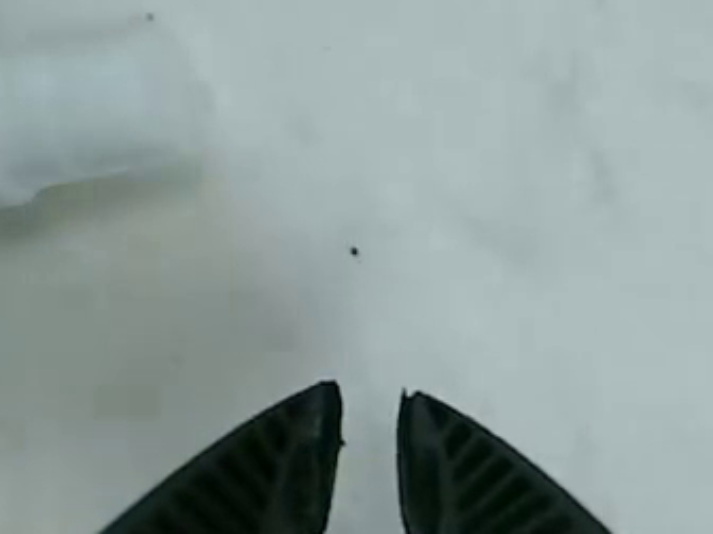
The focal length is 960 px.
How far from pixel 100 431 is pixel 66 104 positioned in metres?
0.06

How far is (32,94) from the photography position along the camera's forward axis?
0.14 meters

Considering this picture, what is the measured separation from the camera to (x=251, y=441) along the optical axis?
121 millimetres

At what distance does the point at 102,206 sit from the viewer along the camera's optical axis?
154 mm

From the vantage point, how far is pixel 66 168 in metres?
0.15

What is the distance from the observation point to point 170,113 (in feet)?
0.47

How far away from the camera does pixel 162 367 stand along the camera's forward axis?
160mm

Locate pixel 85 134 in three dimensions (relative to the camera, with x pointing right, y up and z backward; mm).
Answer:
(-40, 19, -144)

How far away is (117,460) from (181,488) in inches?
2.36

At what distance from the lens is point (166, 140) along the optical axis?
0.15 m

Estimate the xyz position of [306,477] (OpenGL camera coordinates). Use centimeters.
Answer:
(-0.6, -2.7, -12.3)

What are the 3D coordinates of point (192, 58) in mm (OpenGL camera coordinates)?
(-24, 31, -145)

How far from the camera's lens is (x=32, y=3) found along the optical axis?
0.473 feet

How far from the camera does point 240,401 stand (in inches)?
6.44

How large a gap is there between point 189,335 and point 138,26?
0.05 metres
